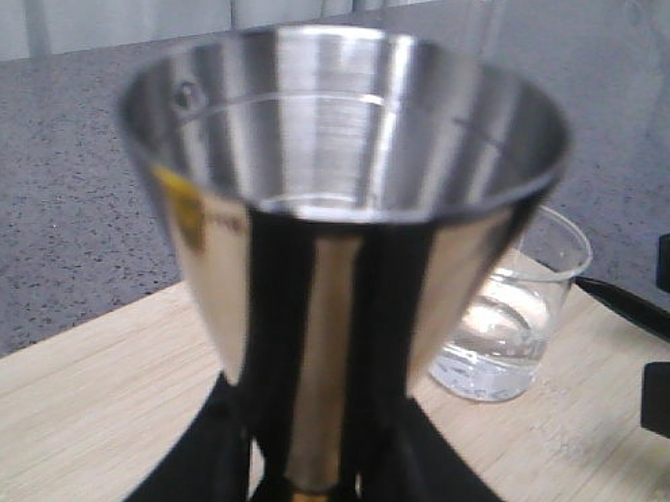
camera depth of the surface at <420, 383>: 24.9 cm
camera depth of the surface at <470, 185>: 9.9 cm
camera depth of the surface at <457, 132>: 10.0 cm
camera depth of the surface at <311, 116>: 10.2 cm
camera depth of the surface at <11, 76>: 47.1 cm
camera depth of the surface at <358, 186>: 10.9 cm
